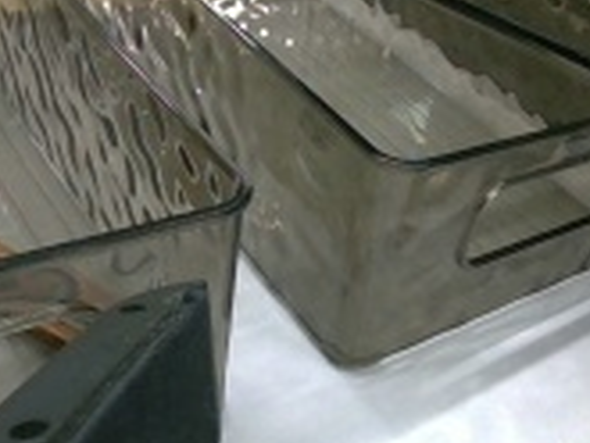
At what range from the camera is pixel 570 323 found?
0.26 meters

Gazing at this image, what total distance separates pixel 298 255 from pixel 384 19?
229 millimetres

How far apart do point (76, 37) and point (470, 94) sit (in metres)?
0.20

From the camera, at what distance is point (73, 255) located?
0.15 metres

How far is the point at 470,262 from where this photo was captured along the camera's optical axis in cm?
23.0

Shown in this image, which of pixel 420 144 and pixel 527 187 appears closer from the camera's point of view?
pixel 527 187

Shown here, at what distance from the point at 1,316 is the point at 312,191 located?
0.09 metres

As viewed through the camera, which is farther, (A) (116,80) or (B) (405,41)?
(B) (405,41)

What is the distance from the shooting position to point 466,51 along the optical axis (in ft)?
1.22

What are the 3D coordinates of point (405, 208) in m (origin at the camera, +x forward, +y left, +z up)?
(0.198, -0.029, 0.003)

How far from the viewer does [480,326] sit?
25.5 cm

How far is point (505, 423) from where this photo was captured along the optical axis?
0.733ft

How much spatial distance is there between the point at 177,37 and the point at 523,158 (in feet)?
0.41

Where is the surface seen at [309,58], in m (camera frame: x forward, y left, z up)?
(0.397, -0.009, 0.080)

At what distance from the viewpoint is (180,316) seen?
93mm

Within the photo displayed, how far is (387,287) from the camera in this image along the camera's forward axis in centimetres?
21.5

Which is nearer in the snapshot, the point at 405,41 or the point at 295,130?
the point at 295,130

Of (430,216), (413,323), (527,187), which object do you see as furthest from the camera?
(527,187)

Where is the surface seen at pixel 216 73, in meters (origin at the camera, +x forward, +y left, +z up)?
(0.252, 0.023, 0.045)

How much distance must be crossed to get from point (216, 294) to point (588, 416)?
0.412 feet

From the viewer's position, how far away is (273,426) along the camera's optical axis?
0.22 m

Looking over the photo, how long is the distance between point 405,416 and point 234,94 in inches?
4.31

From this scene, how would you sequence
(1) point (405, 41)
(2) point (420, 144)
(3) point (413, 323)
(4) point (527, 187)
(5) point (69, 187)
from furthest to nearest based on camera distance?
(1) point (405, 41) > (2) point (420, 144) > (4) point (527, 187) > (5) point (69, 187) > (3) point (413, 323)
